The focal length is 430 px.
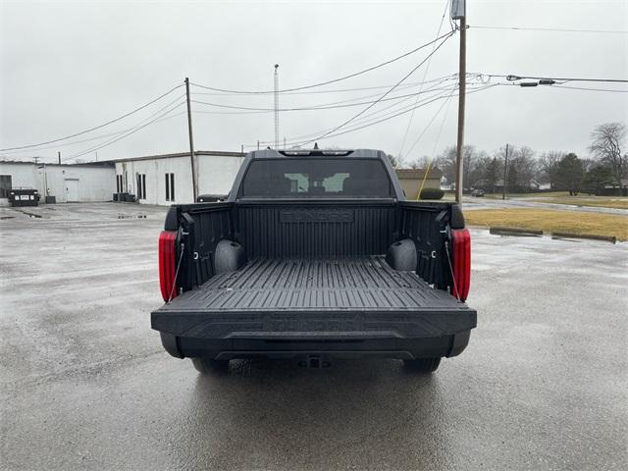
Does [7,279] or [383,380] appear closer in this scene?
[383,380]

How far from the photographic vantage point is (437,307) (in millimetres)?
2775

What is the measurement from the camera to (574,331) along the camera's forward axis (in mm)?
5348

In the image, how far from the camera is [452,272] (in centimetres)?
319

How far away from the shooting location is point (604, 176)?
223ft

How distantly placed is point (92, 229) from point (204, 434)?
18009 mm

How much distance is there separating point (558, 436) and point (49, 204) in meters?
49.1

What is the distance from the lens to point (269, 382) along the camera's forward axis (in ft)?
12.5

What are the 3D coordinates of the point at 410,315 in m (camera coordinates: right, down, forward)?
(0.61, 0.51, 2.71)

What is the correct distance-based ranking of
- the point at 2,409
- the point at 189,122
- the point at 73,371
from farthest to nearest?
the point at 189,122 → the point at 73,371 → the point at 2,409

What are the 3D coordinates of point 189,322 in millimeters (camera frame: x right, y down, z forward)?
(-787, 551, 2721)

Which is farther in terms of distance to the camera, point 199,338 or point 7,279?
point 7,279

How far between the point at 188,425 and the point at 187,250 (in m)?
1.29

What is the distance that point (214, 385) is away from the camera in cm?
379

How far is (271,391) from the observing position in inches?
144

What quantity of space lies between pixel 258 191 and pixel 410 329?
2830mm

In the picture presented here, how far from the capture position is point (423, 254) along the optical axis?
3.77 m

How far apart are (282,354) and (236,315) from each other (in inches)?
16.0

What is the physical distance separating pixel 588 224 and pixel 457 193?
7.43 metres

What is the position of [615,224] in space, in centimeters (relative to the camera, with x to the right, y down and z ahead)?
(1463, -55, 2080)

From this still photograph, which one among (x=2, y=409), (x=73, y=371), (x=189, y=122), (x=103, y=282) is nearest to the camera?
(x=2, y=409)

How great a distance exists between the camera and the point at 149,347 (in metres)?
4.71

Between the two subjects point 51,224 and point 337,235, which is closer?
point 337,235
